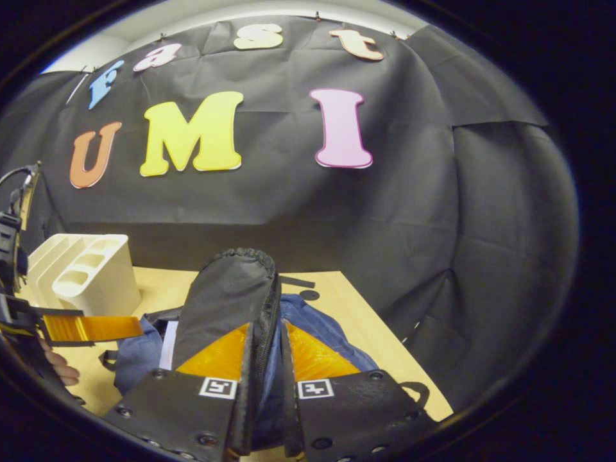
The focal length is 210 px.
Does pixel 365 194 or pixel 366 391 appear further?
pixel 365 194

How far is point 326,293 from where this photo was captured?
56.9cm

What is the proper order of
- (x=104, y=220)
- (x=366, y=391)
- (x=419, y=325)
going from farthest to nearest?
(x=419, y=325)
(x=104, y=220)
(x=366, y=391)

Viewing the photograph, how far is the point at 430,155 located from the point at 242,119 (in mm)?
619

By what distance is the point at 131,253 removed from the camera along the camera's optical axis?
0.557 m

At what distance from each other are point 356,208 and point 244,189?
1.116ft

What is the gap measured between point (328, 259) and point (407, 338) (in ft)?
1.922

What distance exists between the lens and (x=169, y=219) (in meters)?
0.562

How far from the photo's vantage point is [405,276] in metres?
0.695

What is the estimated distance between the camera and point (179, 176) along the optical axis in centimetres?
55.5

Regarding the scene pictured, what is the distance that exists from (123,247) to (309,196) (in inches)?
20.51

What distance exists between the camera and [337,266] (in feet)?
2.262

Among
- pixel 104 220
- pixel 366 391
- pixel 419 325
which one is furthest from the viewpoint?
pixel 419 325

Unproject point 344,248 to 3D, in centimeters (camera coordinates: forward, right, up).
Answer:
(67.4, 12.0, -5.9)

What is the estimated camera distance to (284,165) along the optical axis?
1.937ft

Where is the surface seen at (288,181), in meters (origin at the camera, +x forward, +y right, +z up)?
(0.601, -0.052, 0.163)

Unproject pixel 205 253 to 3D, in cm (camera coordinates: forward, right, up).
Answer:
(60.7, -32.3, -7.7)

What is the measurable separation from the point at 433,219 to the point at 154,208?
3.050 ft

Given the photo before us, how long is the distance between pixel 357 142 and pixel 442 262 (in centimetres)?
55.2

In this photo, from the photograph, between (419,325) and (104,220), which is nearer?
(104,220)

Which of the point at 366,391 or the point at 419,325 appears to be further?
the point at 419,325

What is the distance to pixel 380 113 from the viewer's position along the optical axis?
571 millimetres

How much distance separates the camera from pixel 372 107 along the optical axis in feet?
1.855
